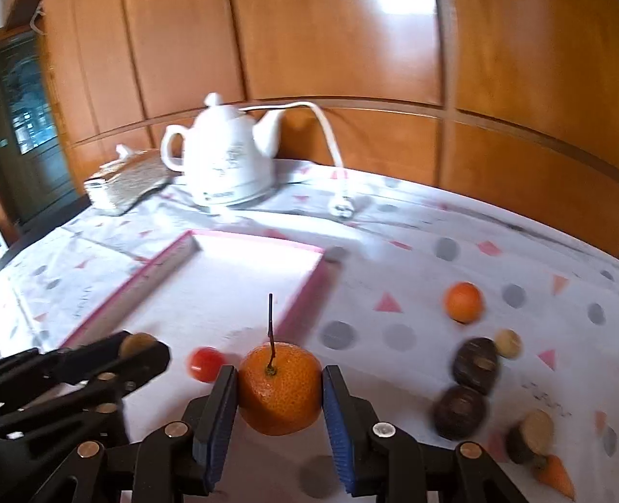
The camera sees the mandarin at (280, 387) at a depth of 4.1 inches.
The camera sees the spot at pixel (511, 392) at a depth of 7.6 inches.
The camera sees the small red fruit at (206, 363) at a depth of 7.9 inches.
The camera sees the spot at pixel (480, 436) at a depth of 6.5 inches.
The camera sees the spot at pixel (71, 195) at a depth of 130.1 inches.
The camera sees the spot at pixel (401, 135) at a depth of 17.9 inches.
